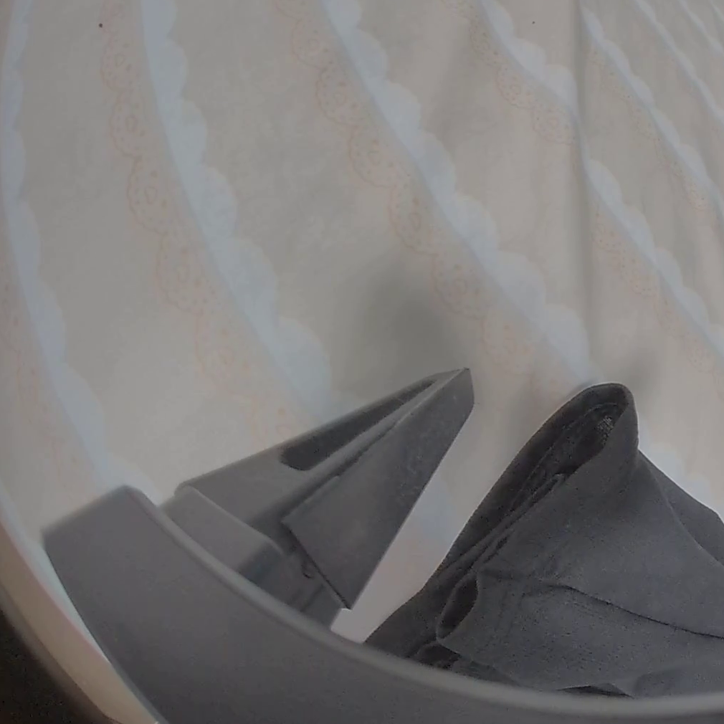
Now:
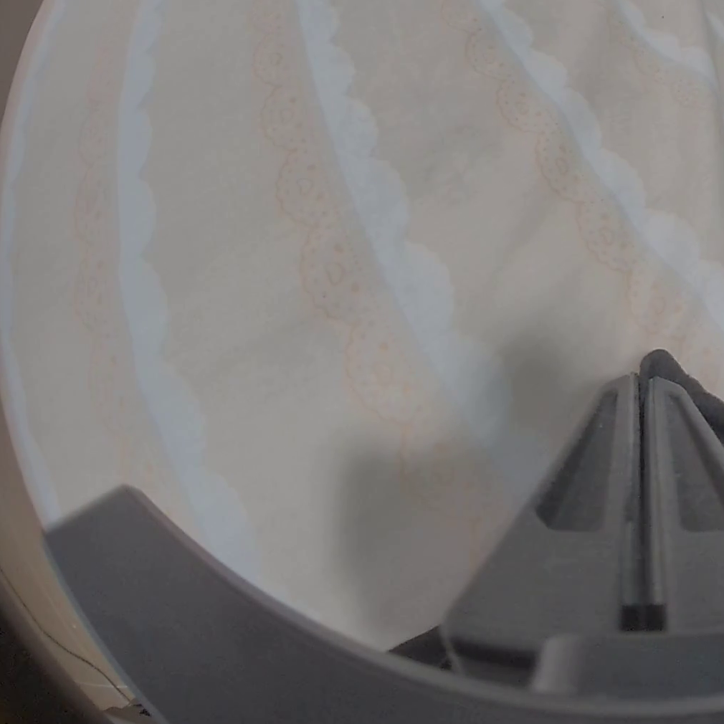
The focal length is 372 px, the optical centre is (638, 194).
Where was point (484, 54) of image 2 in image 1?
[335, 94]
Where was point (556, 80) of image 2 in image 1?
[410, 119]
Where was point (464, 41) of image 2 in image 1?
[315, 80]
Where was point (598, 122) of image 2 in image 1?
[451, 164]
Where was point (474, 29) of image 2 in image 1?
[325, 63]
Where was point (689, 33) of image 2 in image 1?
[558, 42]
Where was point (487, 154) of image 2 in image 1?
[342, 216]
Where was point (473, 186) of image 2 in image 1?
[332, 253]
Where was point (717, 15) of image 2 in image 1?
[595, 12]
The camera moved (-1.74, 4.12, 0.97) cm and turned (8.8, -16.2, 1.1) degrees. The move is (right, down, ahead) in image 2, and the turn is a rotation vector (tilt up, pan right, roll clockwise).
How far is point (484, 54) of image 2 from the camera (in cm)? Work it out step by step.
Match in image 1: (335, 94)
Lens distortion: too large to triangulate
Estimated depth ≈ 14.0 cm
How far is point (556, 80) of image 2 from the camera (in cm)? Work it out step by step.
Match in image 1: (410, 119)
Lens distortion: too large to triangulate
Estimated depth ≈ 14.9 cm
